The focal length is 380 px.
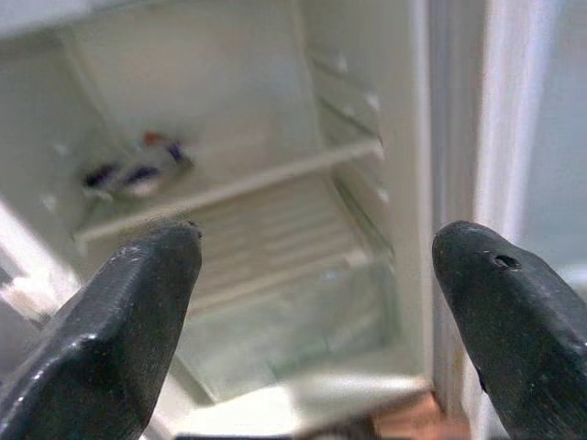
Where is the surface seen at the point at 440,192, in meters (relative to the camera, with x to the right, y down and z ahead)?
(0.144, -0.027, 0.370)

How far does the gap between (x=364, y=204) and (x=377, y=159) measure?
116 mm

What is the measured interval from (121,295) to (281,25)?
0.59 meters

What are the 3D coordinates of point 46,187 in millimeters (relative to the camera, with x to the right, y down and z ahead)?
(-268, -34, 401)

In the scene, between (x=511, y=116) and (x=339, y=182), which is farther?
(x=339, y=182)

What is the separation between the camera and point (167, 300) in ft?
0.25

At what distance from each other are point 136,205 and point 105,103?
8.82 inches

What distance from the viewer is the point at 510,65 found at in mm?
198

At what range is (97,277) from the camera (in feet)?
0.22

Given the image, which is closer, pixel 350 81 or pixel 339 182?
pixel 350 81

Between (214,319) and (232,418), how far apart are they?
0.21 meters

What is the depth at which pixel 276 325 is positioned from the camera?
0.57 m

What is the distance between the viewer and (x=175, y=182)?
46.2 centimetres

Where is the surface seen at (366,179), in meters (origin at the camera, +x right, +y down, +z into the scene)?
(0.100, -0.057, 0.531)

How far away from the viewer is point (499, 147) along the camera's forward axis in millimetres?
226

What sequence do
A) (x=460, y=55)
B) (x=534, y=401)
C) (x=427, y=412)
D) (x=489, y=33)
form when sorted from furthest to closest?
(x=427, y=412) → (x=460, y=55) → (x=489, y=33) → (x=534, y=401)

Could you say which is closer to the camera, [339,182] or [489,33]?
[489,33]

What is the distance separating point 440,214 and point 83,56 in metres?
0.53

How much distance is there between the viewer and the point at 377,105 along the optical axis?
16.75 inches

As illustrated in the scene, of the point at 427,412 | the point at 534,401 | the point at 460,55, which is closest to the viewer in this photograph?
the point at 534,401

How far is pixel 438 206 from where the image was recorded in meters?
0.38

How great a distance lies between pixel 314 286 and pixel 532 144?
36.5cm

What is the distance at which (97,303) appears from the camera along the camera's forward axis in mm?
60
